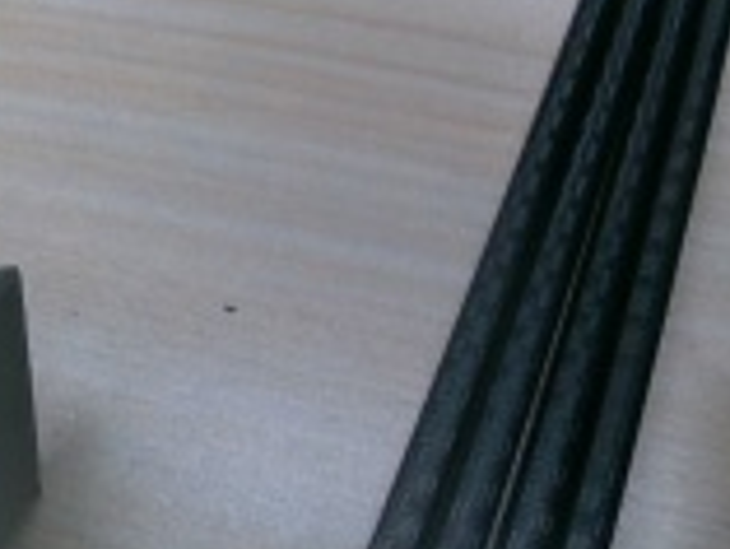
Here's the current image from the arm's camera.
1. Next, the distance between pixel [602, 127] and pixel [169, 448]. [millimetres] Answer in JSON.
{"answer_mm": 63}
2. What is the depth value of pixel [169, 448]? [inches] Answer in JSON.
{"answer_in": 4.1}
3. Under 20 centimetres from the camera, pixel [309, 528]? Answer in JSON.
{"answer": true}
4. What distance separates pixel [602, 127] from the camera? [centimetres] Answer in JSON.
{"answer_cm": 12.2}
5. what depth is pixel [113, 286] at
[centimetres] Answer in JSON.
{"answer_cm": 11.4}
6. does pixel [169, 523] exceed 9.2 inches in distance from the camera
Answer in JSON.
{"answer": false}
